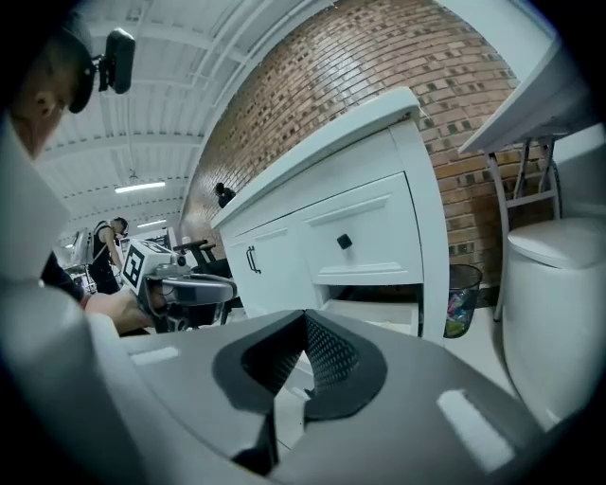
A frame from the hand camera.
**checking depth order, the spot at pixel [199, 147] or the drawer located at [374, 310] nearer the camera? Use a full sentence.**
In this photo, of the spot at pixel [199, 147] and the drawer located at [374, 310], the one closer to the camera is the drawer located at [374, 310].

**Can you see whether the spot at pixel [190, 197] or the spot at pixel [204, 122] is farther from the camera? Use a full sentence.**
When the spot at pixel [190, 197] and the spot at pixel [204, 122] are compared by camera distance, the farther is the spot at pixel [190, 197].

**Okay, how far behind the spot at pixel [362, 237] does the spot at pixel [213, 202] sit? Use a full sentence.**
The distance from the camera to the spot at pixel [213, 202] minus the distance to the spot at pixel [362, 237] comes out to 66.2 inches.

